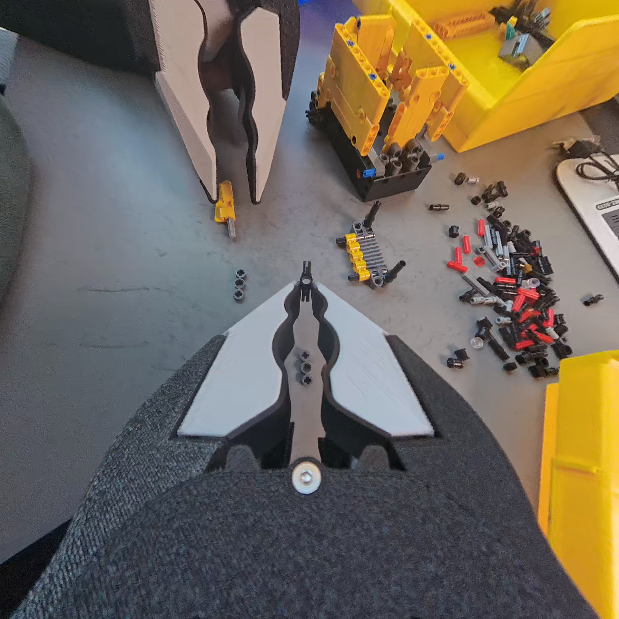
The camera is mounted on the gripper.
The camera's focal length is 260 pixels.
Q: Camera-to-surface at [210, 308] range, in meters?
A: 0.175
Q: Is it the case that the surface at [167, 40] is closer to the camera than the surface at [77, 196]?
A: Yes
Q: I need to know: is the surface at [291, 158] over 0.5 m from the camera?
A: No
Q: How far off is the surface at [242, 324] from whoever took this picture, in meters?
A: 0.101
Q: Find the distance between the surface at [410, 424] and the camera. Measure in meters.
A: 0.066
Q: How far away from the viewer does the surface at [461, 124] sit, in meters?
A: 0.228
